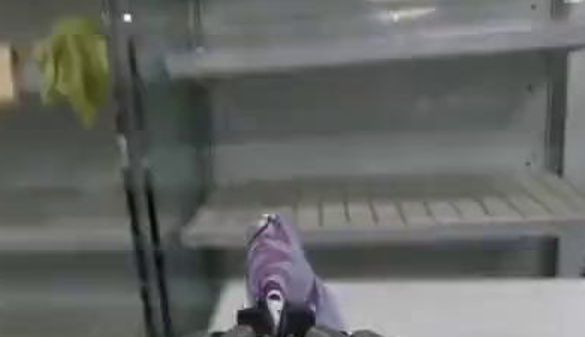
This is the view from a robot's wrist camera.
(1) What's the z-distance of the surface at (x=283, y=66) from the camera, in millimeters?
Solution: 987 millimeters
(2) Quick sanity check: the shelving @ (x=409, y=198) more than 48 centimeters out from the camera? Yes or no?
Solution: yes
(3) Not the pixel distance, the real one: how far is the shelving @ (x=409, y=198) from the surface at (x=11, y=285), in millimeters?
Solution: 1233 millimeters
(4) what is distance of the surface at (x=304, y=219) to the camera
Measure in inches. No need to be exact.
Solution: 43 inches
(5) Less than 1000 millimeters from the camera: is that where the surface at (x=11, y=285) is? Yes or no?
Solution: no
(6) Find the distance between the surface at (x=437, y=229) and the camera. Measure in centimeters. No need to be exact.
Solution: 103 centimeters
